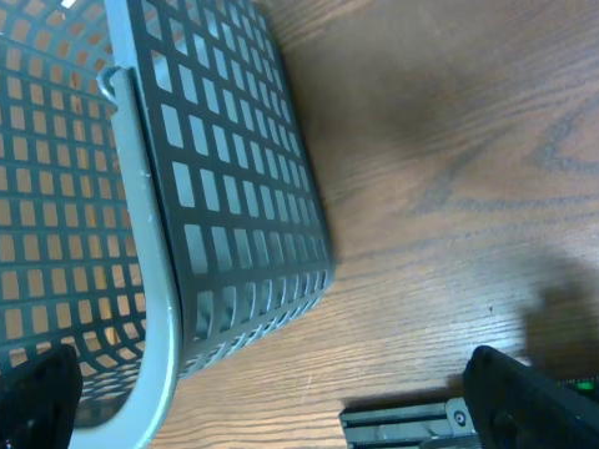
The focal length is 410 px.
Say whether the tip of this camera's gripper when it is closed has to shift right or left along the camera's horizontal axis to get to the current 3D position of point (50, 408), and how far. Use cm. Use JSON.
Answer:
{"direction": "left", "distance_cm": 4.4}

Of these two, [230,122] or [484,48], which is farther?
[484,48]

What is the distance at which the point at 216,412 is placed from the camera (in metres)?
0.486

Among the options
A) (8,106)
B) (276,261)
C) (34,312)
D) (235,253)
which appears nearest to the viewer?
(235,253)

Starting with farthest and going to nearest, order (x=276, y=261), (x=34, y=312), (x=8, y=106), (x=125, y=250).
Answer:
(x=125, y=250) → (x=8, y=106) → (x=34, y=312) → (x=276, y=261)

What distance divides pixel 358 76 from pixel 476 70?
0.108 m

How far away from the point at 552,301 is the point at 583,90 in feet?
0.545

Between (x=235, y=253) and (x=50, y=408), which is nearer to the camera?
(x=50, y=408)

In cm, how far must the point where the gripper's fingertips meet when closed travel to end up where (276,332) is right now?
36.4

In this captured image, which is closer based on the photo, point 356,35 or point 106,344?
point 106,344

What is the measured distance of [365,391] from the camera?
1.314ft

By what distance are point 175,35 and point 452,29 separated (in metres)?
0.257

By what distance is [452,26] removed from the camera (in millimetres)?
377

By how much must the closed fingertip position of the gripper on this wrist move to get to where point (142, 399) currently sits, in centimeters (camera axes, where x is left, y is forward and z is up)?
(5.5, 6.4, -3.7)

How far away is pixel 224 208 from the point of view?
0.227 metres

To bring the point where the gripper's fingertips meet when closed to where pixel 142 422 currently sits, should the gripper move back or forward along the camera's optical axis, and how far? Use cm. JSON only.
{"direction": "forward", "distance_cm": 6.3}

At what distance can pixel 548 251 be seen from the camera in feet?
1.101

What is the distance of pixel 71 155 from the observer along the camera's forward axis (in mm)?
388

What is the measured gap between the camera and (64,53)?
1.330 ft

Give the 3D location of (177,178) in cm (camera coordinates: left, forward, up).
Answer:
(5.8, 18.9, 2.2)

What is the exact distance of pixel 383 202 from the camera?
40.0 cm

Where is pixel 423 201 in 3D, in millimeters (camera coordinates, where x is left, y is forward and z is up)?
(-113, 382, 21)

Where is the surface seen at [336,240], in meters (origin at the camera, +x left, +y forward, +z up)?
(-0.037, 0.421, -0.016)

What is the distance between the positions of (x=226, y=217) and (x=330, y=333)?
0.238 meters

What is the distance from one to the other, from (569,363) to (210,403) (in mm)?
375

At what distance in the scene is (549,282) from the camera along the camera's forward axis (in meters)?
0.334

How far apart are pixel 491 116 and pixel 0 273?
1.366 ft
